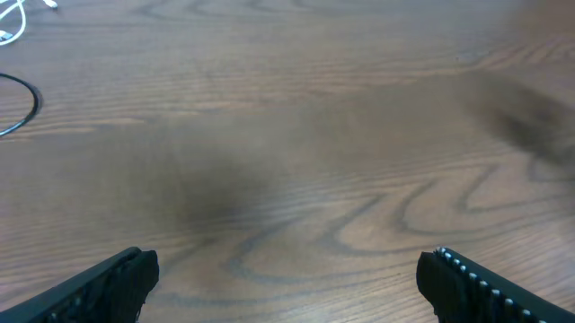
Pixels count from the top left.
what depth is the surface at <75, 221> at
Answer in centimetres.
32.0cm
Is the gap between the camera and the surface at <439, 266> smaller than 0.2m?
yes
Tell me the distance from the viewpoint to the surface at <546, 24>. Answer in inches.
25.1in
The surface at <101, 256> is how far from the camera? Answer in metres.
0.306m
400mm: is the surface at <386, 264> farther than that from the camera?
no
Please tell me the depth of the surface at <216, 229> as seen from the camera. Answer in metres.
0.334m
